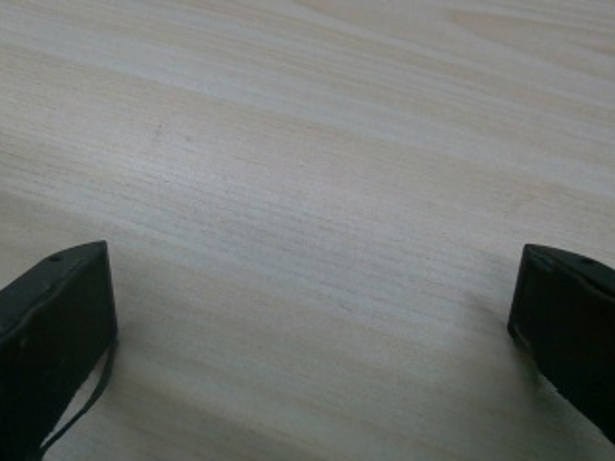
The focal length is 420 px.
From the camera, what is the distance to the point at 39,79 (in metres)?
0.13

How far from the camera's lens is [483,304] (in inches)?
4.22

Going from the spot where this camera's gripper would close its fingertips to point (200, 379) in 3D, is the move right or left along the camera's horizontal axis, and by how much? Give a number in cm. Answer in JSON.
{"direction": "left", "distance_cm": 2.4}

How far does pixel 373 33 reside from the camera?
0.485 ft

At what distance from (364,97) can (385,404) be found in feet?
0.30

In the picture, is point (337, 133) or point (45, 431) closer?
point (45, 431)

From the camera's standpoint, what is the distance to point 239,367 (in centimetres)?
9.6

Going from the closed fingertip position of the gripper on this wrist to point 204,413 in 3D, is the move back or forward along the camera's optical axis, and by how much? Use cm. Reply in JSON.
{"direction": "back", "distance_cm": 2.2}

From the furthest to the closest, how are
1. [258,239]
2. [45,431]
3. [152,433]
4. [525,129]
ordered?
[525,129] > [258,239] > [152,433] > [45,431]

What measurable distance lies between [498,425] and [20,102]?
0.16 metres

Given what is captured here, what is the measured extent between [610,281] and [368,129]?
0.07 meters

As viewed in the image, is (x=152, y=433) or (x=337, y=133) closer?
(x=152, y=433)

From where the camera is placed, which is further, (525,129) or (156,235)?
(525,129)

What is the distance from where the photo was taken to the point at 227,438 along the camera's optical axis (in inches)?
3.52

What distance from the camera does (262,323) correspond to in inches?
3.97

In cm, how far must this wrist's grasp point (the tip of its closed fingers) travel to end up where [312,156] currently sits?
3.0

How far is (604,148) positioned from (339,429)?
0.11m

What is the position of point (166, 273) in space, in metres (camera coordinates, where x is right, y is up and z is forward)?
(-0.036, -0.011, 0.104)

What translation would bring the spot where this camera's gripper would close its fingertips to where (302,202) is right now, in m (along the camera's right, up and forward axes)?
(-0.001, 0.014, 0.003)

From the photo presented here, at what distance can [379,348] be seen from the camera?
0.10 metres

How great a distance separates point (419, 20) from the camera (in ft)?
0.50

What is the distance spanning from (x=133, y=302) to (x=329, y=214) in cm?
5.6

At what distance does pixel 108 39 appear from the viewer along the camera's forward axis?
0.457 ft

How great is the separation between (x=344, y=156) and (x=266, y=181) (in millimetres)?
25

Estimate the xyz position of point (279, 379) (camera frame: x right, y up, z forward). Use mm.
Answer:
(-7, -34, 96)

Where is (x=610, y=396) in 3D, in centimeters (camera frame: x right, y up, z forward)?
(4.8, -2.6, 7.0)

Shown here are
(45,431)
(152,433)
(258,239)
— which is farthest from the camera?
(258,239)
